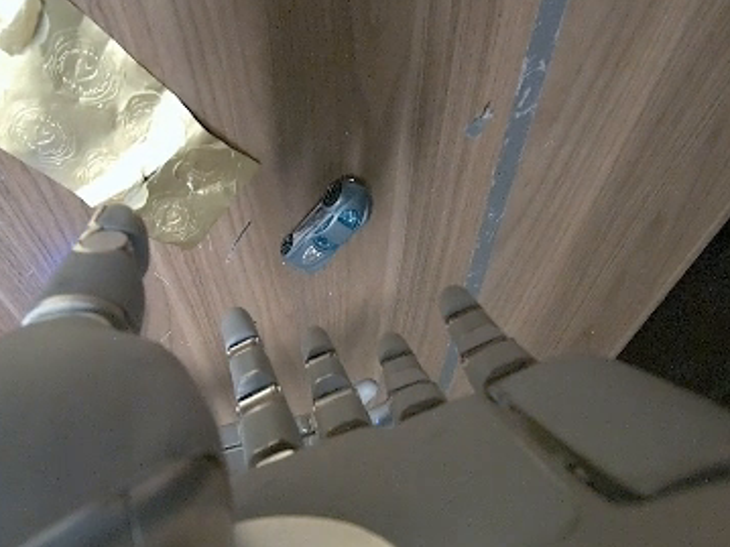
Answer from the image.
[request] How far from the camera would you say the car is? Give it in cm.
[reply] 30.8
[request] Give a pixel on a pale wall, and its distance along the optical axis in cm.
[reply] no pale wall in view
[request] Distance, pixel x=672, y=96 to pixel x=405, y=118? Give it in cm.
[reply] 19.6
